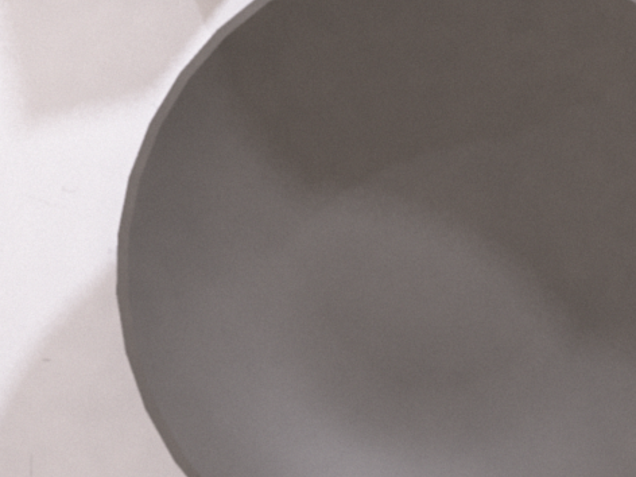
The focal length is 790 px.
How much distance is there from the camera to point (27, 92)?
25.4 centimetres

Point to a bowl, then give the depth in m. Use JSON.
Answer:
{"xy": [449, 266], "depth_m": 0.243}

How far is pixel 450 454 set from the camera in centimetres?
23.4

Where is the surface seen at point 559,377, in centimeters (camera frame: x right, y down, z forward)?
(7.4, 4.3, 23.8)

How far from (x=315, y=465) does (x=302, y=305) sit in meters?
0.048

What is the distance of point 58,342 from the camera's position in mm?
247

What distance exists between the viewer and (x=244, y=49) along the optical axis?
0.220m

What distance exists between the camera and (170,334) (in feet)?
0.716

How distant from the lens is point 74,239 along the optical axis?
0.249 metres

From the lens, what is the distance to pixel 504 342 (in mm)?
240

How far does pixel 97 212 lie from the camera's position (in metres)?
0.250

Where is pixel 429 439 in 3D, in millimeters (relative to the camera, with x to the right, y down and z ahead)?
(34, 61, 236)

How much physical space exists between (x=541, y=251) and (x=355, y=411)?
7.6cm
